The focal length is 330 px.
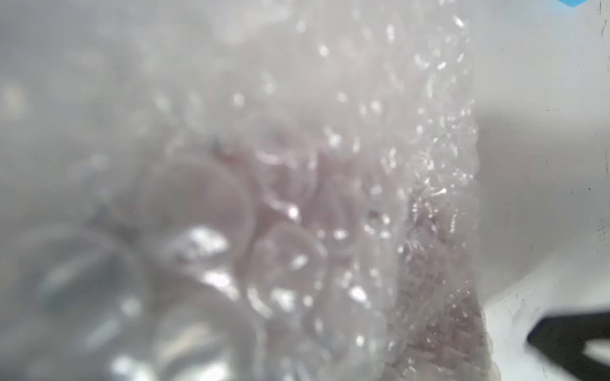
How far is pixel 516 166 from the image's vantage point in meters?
0.195

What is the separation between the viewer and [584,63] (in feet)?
0.877

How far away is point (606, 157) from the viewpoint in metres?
0.287

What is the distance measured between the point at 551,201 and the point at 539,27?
0.359ft

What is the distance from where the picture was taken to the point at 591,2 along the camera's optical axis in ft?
0.925

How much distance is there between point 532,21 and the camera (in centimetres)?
21.8

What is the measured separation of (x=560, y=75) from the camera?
0.785 ft

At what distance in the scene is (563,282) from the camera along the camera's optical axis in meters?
0.223

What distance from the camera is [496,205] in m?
0.180

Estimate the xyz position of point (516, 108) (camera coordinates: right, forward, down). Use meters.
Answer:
(0.128, 0.200, -0.046)

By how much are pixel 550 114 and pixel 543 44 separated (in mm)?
44

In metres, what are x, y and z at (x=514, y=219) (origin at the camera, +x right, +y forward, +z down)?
(0.124, 0.190, 0.016)

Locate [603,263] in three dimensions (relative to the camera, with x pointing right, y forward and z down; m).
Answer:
(0.256, 0.269, 0.059)

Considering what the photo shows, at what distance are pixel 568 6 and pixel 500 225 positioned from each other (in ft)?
0.607

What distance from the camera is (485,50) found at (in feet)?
0.603
